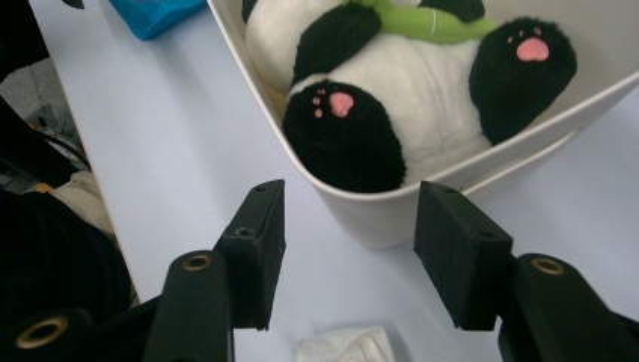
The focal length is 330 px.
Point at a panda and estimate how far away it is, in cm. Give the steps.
Position in the image: (404, 103)
Endpoints: (288, 96), (555, 96)
Size in pixels = 555 - 288 = 267 px
Actual size ≈ 13.3 cm
Distance = focal length × actual size / size in pixels = 330 × 13.3 / 267 = 16.4 cm
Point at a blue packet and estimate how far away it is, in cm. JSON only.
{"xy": [145, 23], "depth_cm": 36.1}
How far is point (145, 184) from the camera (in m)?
0.322
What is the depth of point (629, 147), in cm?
24.7
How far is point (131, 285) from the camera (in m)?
0.424
